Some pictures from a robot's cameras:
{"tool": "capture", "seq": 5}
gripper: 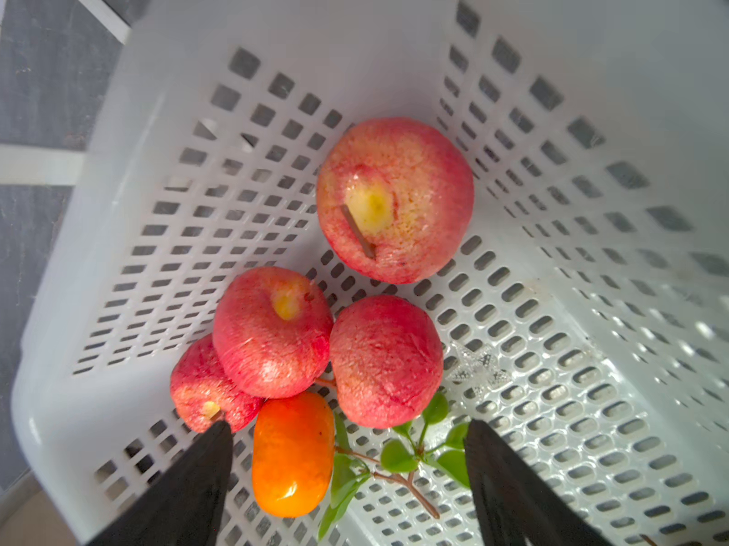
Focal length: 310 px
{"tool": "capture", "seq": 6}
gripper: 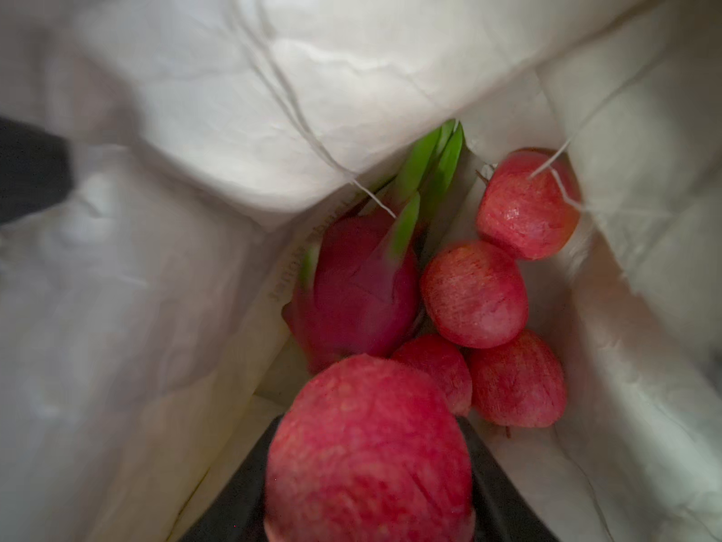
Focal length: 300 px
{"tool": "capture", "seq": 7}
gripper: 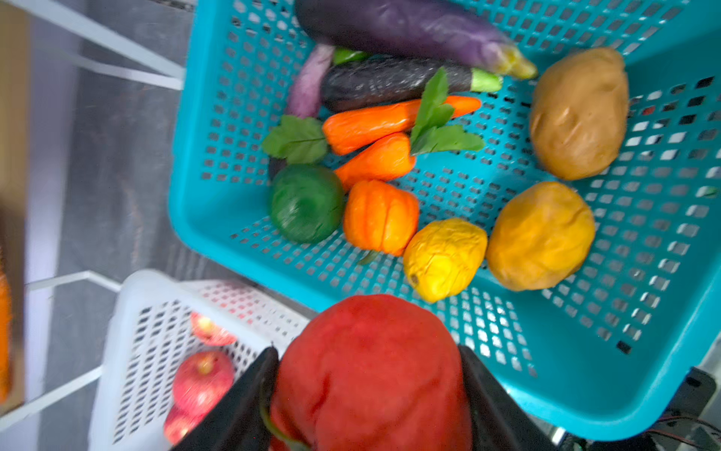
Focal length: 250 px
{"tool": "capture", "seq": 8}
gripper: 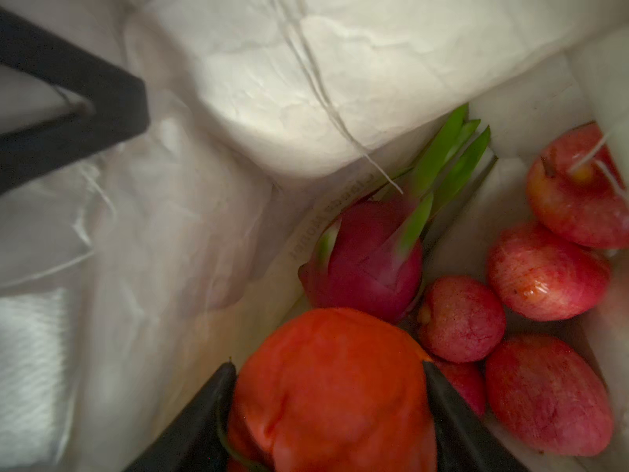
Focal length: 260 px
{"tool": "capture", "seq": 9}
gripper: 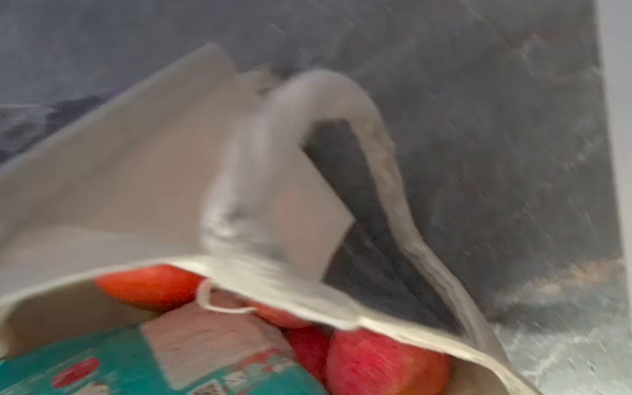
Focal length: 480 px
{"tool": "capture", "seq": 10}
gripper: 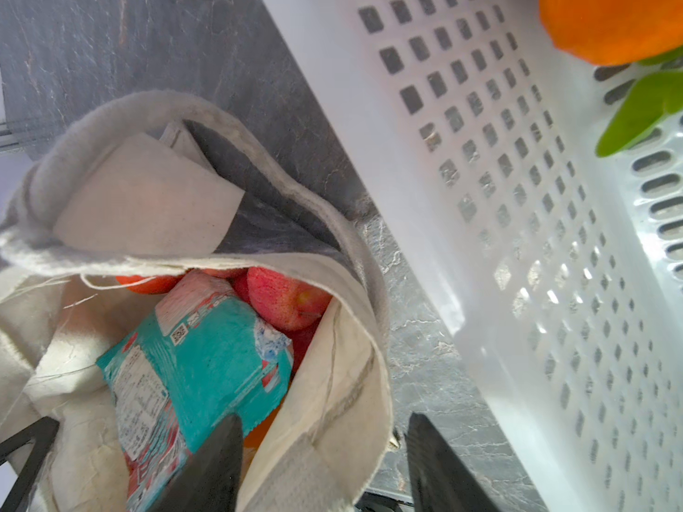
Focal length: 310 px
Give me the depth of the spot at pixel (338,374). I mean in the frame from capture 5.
12.7 centimeters.
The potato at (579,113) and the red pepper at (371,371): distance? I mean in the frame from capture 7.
21.5 centimeters.
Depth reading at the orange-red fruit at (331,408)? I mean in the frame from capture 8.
7.2 centimeters.
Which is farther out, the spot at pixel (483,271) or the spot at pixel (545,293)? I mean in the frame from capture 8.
The spot at pixel (483,271).
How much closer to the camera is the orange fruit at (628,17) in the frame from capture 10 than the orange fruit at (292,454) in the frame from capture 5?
7.0 centimeters.
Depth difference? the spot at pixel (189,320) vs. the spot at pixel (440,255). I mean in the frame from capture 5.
6.0 centimeters.
